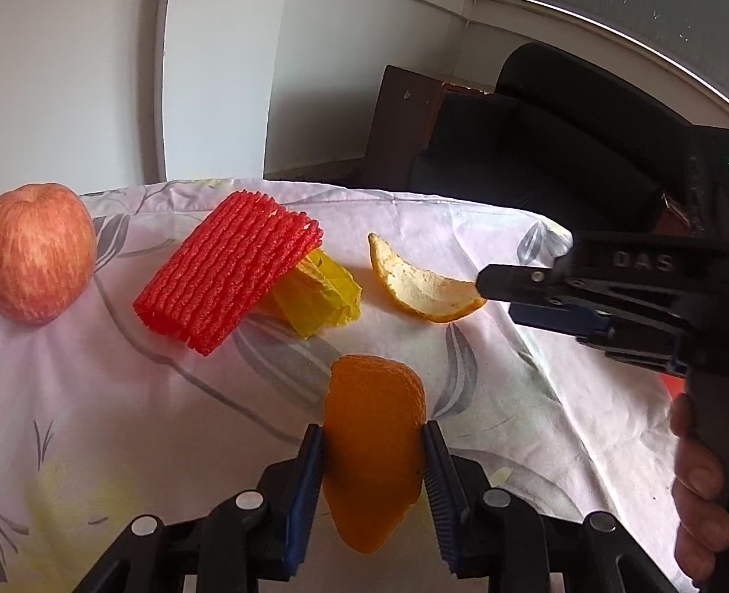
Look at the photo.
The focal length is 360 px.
Estimate the camera's range to point (498,477).
1) 40.9 cm 2) 24.1 cm 3) 14.1 cm
3
Less than 25 cm from the camera: is that where the floral cloth at pixel (86,414) is?
1) No 2) Yes
2
Which is nearest the camera out of point (330,42) and point (639,567)?
1) point (330,42) 2) point (639,567)
2
If I'm looking through this camera, how far away is point (287,196)?
1) 25.3 cm 2) 16.2 cm 3) 10.3 cm
1
